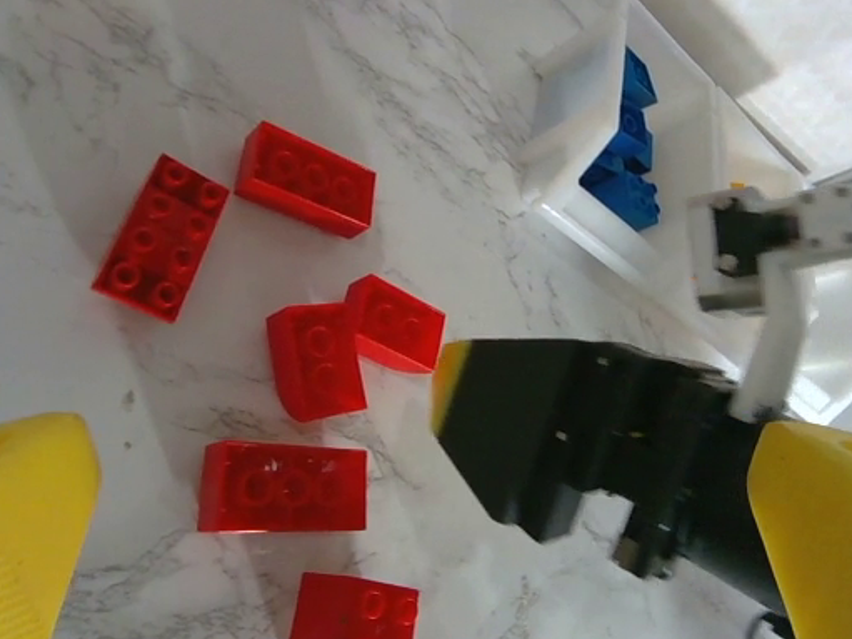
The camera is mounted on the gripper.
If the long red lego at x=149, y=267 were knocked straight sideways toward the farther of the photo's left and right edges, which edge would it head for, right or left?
Right.

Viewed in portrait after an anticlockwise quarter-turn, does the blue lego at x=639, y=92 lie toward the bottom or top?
Top.

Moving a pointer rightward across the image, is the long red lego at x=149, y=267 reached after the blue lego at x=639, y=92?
No.

